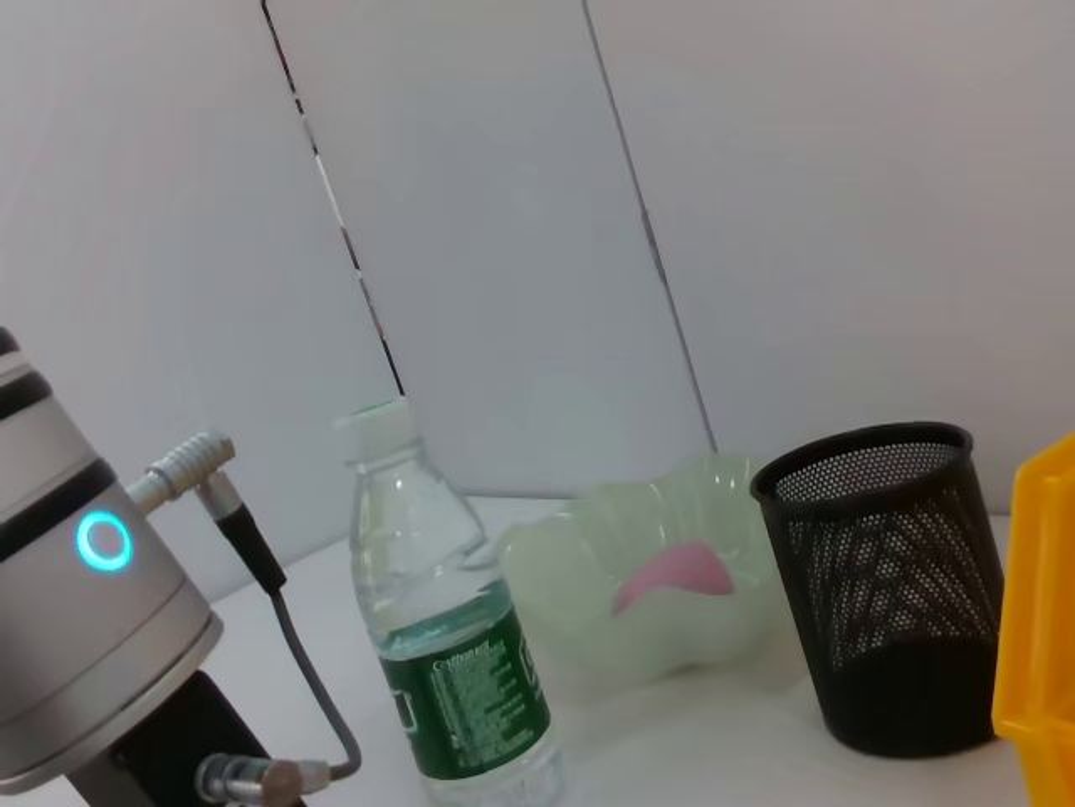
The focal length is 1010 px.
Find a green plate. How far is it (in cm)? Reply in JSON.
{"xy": [555, 564], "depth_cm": 60.0}
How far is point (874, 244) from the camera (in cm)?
55.8
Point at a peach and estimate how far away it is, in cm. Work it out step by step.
Position in the image: (676, 574)
Edges: (625, 583), (724, 565)
Span in the image = √((724 − 625)² + (583 − 565)²) = 101 px
Physical span ≈ 5.1 cm
Distance from the camera = focal length × physical span / span in the image = 1010 × 5.1 / 101 = 51.0 cm
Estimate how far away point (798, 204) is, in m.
0.586
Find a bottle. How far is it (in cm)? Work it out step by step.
Position in the image: (440, 631)
Edges: (369, 638), (508, 587)
Span in the image = √((508 − 369)² + (638 − 587)²) = 148 px
Physical span ≈ 5.9 cm
Distance from the camera = focal length × physical span / span in the image = 1010 × 5.9 / 148 = 40.3 cm
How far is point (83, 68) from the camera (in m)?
0.863
